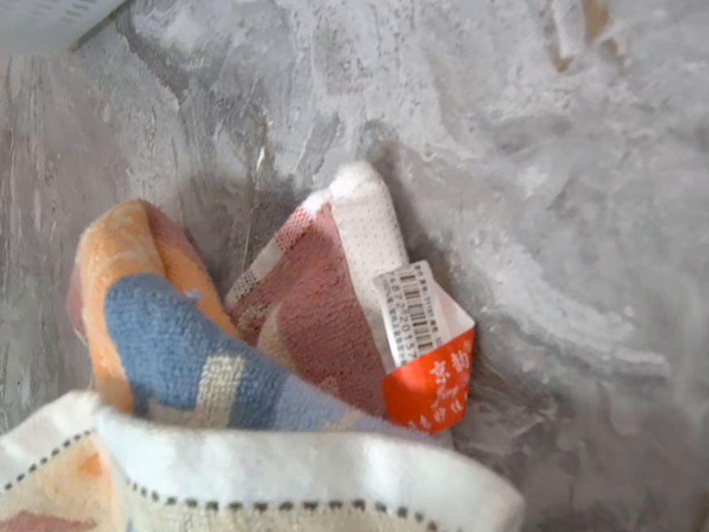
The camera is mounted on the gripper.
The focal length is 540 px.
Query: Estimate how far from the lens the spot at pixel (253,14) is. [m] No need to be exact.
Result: 0.21
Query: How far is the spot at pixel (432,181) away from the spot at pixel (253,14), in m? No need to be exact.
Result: 0.11
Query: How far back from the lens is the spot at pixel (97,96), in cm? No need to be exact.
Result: 32
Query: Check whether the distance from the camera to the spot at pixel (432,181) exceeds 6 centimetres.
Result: Yes.
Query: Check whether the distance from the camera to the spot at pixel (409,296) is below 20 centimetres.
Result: Yes.
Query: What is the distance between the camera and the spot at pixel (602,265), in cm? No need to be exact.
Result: 10
